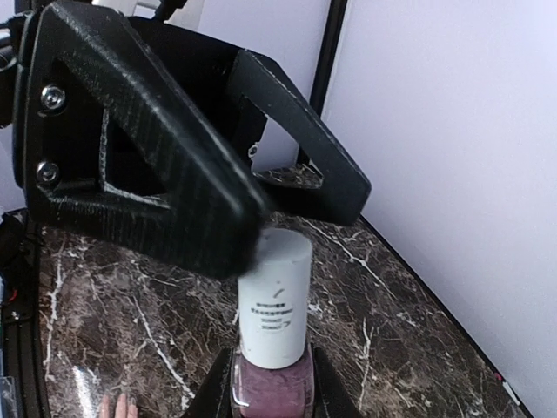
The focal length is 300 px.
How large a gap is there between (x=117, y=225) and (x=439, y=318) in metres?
0.614

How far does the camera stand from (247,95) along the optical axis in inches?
4.29

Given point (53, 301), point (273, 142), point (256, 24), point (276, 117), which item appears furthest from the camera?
point (273, 142)

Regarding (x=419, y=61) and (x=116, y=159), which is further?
(x=419, y=61)

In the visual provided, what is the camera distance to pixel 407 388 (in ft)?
1.280

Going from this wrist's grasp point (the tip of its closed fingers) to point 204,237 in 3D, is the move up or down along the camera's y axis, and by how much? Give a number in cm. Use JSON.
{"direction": "up", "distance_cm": 4.7}

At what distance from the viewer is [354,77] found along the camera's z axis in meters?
0.653

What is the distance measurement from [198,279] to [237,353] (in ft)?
1.491

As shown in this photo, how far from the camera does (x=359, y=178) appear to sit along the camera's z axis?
8.5cm

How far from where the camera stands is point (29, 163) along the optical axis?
2.60 inches

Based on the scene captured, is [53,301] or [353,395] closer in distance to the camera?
[353,395]

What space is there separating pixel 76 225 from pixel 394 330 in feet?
1.758

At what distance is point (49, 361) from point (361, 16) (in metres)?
0.915

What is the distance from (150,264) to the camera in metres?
0.511

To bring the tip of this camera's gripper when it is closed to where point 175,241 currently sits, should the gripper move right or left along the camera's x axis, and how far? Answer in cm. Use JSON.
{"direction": "left", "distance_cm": 1.9}

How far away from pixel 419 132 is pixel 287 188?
548 mm

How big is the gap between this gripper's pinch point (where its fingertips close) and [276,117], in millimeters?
84

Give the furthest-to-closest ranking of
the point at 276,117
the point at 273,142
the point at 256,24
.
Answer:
the point at 273,142, the point at 256,24, the point at 276,117

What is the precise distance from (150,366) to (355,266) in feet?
1.382

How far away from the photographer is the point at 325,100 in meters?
0.765

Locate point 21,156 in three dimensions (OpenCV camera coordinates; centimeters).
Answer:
(-8.5, -1.8, 7.6)

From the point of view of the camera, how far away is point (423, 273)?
0.591 metres

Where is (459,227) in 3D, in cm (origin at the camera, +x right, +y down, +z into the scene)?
(36.5, 3.4, 49.7)

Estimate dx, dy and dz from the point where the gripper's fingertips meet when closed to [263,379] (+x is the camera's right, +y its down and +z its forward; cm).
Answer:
(-0.2, -1.0, -2.8)

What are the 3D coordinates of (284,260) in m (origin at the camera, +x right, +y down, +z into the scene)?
(0.003, 0.010, 0.059)

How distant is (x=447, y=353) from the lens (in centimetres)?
44.3

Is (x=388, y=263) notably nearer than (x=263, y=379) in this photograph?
No
